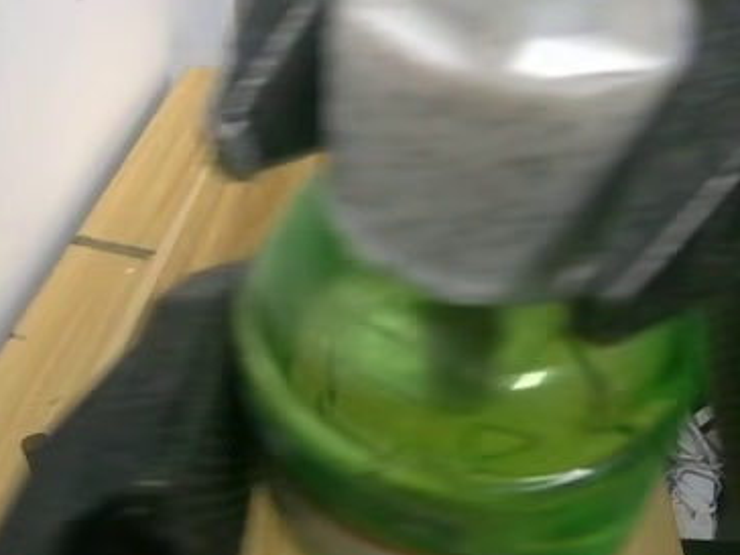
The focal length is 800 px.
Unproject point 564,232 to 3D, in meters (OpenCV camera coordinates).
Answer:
(0.014, -0.003, 0.059)

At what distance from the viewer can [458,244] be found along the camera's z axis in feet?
0.206

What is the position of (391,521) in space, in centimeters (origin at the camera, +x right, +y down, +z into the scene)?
(0.2, 2.2, 7.5)

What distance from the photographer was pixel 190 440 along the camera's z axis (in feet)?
0.212

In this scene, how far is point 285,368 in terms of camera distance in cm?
6.8

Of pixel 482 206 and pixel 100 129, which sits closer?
pixel 482 206

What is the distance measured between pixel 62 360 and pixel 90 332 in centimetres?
2.1

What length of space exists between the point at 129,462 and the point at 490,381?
30 millimetres

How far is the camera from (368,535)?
0.251 ft

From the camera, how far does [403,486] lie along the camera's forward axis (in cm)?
7.3

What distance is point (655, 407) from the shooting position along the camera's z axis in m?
0.072

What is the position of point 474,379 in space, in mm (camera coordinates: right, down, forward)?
(9, 9, 71)

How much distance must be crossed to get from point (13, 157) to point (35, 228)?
0.145 feet

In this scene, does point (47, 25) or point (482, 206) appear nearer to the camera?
point (482, 206)

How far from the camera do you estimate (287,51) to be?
60mm

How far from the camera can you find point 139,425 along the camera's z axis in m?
0.066

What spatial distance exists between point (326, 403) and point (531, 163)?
0.093ft

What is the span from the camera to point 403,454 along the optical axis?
0.073m

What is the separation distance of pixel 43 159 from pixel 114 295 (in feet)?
0.283

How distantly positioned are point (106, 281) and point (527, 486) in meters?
0.377
